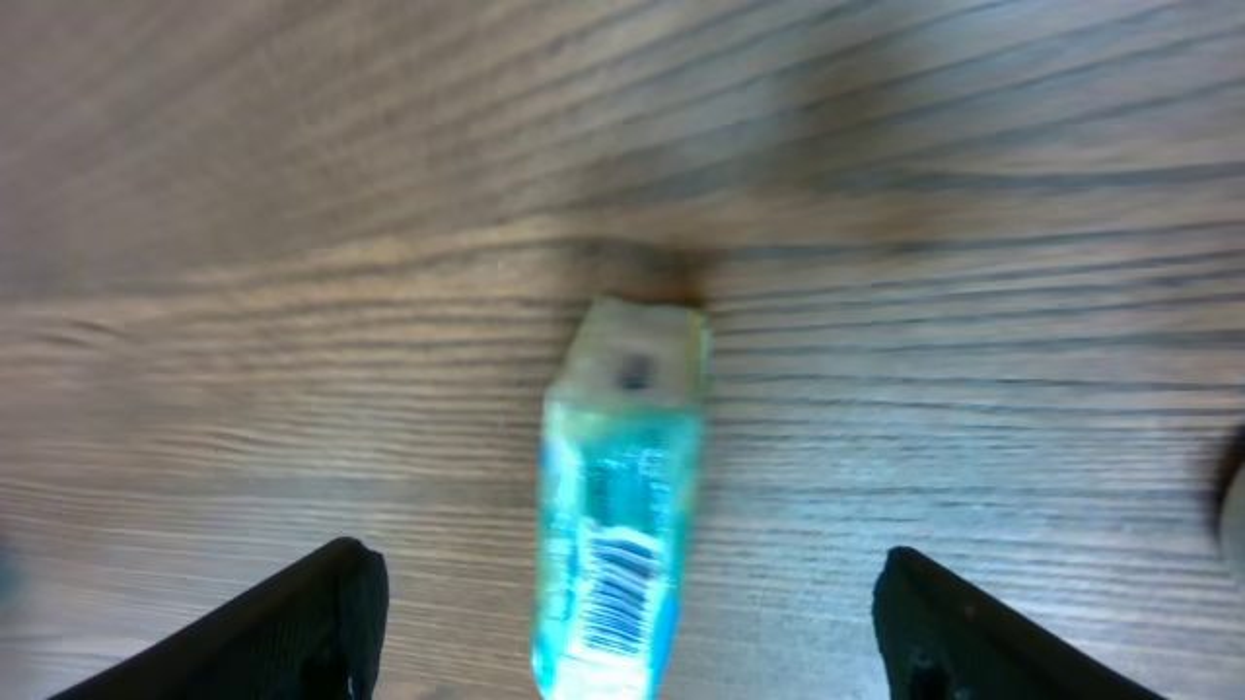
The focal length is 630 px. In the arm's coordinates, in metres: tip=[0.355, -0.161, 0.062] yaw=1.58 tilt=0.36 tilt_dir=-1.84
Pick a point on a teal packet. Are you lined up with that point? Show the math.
Teal packet: pixel (625, 397)
Where the gripper would land: (661, 496)
Error right in the picture ~ -0.009 m
Error up in the picture ~ 0.017 m
Picture right, in the arm's axes = (cos(yaw), sin(yaw)) = (cos(1.58), sin(1.58)) = (-0.009, 1.000)
Picture up, in the arm's axes = (-sin(yaw), cos(yaw)) = (-1.000, -0.009)
Move = error right * picture right + error up * picture up = -0.009 * (-0.009, 1.000) + 0.017 * (-1.000, -0.009) = (-0.017, -0.009) m
Goal = tip + move = (0.355, -0.161) + (-0.017, -0.009) = (0.338, -0.170) m
Length of the move = sqrt((-0.017)**2 + (-0.009)**2) = 0.019 m
Lined up (within 0.02 m)? 0.019 < 0.02, so yes
